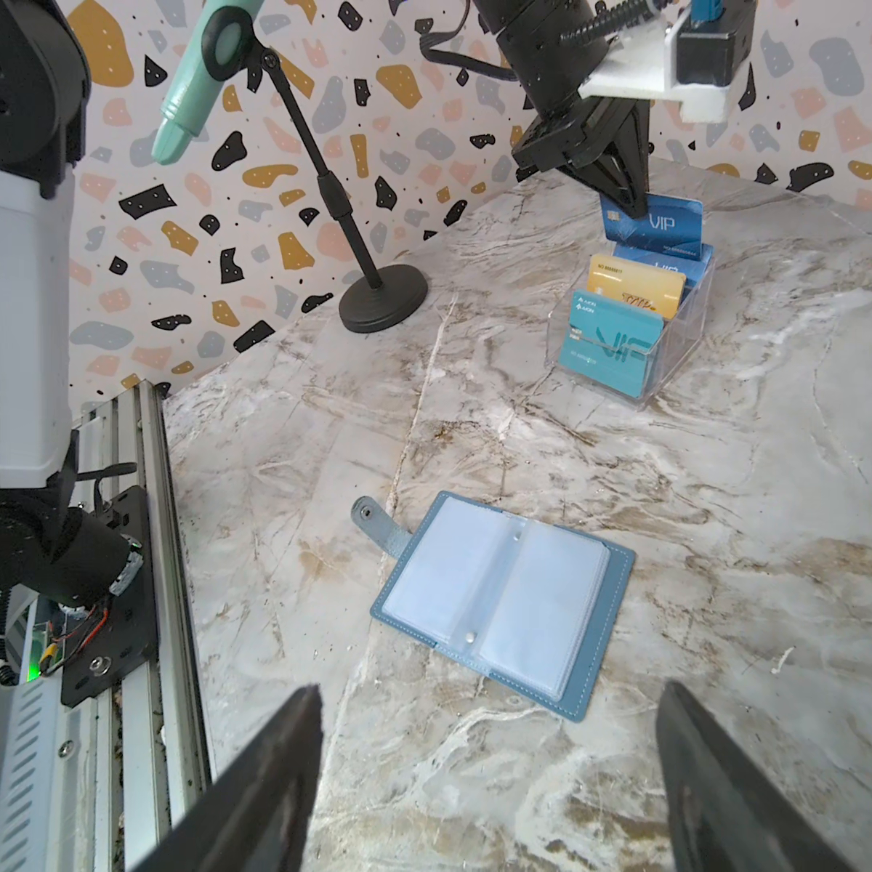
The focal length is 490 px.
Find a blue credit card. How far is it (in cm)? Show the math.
Location: (667, 231)
Edge pixels: (603, 215), (701, 230)
Apparent span = sqrt((701 - 603)**2 + (230 - 215)**2) = 99 px
Actual span ~ 8.5 cm
Distance = focal length * actual span / apparent span = 490 * 8.5 / 99 = 42.1 cm
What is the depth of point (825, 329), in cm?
39.9
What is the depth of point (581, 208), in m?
0.628
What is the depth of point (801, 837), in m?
0.060
